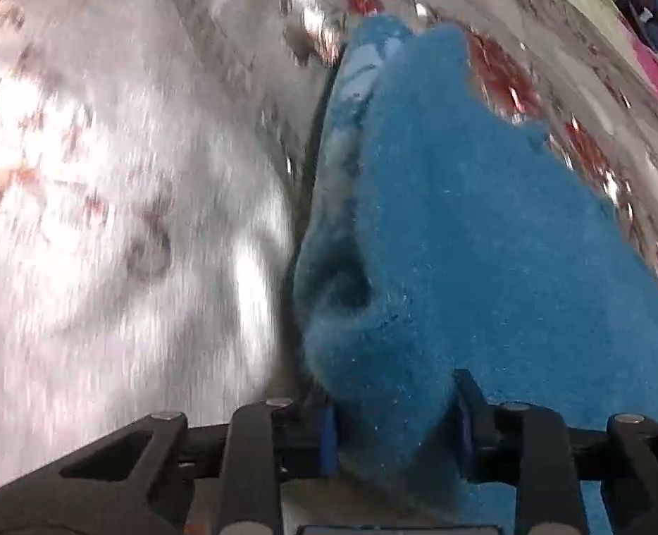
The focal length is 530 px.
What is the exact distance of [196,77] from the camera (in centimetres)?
20.0

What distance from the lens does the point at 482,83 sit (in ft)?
1.215

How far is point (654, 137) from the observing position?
665 mm

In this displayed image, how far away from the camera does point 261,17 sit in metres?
0.242

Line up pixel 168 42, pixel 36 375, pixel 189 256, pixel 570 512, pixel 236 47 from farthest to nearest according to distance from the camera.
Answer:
pixel 236 47, pixel 168 42, pixel 189 256, pixel 36 375, pixel 570 512

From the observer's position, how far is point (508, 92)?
397 mm

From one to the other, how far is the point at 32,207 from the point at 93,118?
1.55 inches

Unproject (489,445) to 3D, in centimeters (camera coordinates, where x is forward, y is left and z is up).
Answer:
(9.6, -3.1, -3.5)

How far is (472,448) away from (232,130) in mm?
155

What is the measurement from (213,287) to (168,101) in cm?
7.3

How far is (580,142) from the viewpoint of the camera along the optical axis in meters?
0.454

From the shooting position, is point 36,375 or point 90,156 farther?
point 90,156

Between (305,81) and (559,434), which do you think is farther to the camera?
(305,81)

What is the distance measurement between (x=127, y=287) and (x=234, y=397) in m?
0.049

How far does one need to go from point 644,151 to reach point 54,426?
2.299 feet

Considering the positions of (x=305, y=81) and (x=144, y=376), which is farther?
(x=305, y=81)

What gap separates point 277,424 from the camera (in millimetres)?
101

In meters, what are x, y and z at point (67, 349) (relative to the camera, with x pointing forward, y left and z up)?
(0.137, 0.076, -0.023)

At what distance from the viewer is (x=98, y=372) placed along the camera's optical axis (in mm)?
140

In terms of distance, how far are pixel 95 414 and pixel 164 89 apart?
0.120m

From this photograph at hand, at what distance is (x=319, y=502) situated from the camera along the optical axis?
0.491ft

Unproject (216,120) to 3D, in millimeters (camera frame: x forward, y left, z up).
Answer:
(200, 46, 58)

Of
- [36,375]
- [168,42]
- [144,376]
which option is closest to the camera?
[36,375]
